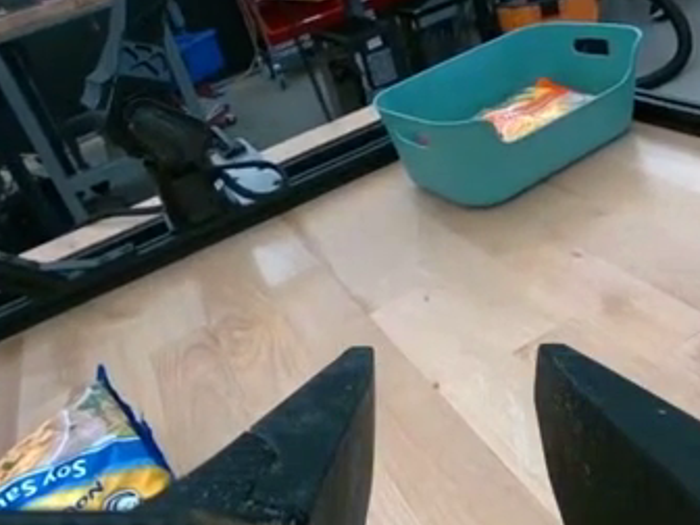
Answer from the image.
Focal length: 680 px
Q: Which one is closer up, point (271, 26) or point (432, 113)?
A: Point (432, 113)
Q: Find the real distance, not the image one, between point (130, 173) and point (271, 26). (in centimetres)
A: Approximately 142.4 cm
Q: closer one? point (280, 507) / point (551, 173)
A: Point (280, 507)
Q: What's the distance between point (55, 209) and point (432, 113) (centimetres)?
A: Approximately 240.3 cm
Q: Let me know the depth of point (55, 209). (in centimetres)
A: Approximately 267.5 cm
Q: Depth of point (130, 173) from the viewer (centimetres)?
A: Approximately 296.5 cm
